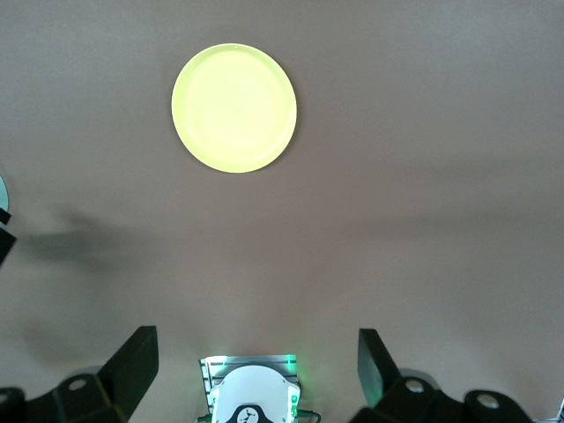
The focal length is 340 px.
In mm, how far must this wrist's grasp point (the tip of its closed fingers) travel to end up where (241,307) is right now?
500

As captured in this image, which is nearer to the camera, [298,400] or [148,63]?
[148,63]

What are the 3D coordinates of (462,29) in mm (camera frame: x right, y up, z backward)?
(254, 261, -481)

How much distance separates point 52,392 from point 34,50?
56.6 centimetres

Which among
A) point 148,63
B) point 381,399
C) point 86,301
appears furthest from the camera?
point 86,301

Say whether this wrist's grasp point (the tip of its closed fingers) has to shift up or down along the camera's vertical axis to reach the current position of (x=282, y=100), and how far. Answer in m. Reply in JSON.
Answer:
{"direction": "up", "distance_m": 0.228}

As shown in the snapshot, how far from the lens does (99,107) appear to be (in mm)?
519

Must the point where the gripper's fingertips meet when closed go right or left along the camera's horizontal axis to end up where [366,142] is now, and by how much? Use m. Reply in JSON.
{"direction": "right", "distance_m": 0.140}

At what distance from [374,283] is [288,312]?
0.169 meters

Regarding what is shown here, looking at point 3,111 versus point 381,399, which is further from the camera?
point 3,111

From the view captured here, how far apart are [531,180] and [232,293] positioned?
550mm

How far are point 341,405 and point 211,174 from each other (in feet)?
1.855

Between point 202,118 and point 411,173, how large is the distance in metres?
0.344

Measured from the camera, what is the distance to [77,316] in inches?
25.65

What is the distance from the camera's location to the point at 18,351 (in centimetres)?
68.0

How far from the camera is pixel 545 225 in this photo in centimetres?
58.5

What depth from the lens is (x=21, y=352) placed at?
68.1 centimetres

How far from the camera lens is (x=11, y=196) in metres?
0.568

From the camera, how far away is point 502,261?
0.609 meters

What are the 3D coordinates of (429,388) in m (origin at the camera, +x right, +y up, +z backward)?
(0.045, -0.054, -0.104)

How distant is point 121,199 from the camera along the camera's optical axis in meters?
0.569

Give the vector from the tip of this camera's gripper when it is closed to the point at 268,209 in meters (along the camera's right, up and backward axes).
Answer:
(-0.016, 0.066, -0.412)

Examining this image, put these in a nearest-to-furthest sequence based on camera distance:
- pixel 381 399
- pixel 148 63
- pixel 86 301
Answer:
pixel 381 399, pixel 148 63, pixel 86 301

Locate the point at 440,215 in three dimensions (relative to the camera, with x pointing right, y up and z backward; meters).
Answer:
(0.266, -0.004, -0.579)

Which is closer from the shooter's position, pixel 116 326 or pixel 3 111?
pixel 3 111

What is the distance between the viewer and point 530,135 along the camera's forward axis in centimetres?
53.2

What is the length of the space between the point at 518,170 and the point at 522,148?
0.036 meters
